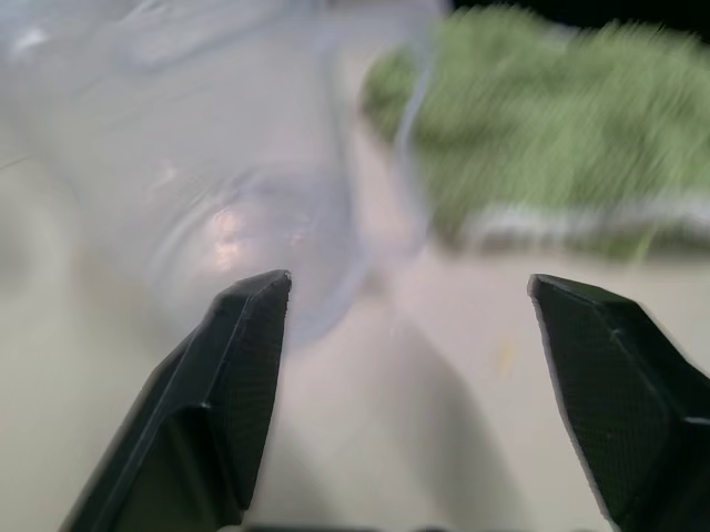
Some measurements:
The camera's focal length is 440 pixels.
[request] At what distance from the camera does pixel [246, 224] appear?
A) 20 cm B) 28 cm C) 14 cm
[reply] A)
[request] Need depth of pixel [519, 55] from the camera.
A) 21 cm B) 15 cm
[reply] A)
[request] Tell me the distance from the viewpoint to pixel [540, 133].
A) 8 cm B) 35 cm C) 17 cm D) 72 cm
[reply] C)
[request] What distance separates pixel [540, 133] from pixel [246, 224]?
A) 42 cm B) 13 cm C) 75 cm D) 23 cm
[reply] B)
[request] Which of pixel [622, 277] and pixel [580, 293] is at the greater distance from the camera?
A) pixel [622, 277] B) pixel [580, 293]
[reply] A)
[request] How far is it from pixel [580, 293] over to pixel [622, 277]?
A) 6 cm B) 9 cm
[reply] B)
